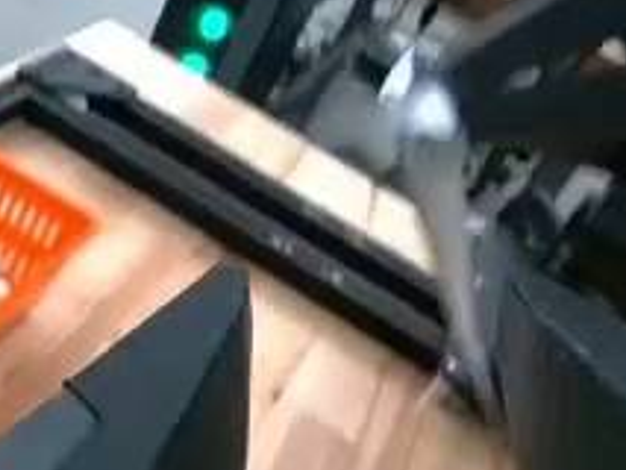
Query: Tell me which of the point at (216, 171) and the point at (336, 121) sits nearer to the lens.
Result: point at (216, 171)
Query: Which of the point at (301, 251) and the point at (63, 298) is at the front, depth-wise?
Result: point at (63, 298)
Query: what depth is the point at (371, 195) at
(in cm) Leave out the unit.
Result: 71.2
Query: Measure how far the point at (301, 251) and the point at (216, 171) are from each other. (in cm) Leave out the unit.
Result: 8.3
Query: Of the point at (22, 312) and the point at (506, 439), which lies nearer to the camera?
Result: point at (22, 312)
